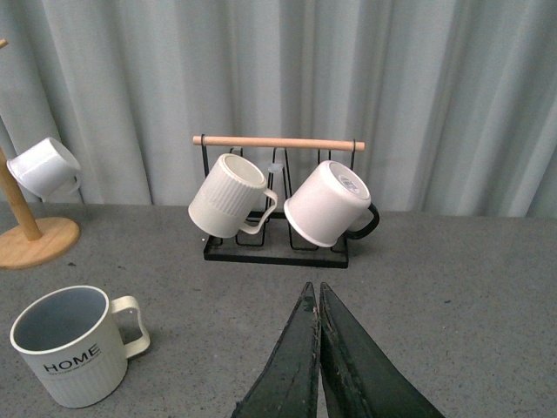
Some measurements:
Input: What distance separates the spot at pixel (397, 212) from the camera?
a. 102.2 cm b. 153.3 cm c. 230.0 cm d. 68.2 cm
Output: d.
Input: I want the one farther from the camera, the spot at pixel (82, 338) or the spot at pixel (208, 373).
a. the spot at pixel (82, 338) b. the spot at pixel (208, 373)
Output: b.
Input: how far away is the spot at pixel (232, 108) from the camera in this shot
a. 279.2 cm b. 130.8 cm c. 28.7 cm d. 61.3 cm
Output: d.
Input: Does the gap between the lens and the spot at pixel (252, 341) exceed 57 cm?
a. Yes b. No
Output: b.
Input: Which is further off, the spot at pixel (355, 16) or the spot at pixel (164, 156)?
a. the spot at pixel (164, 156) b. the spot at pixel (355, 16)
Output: a.
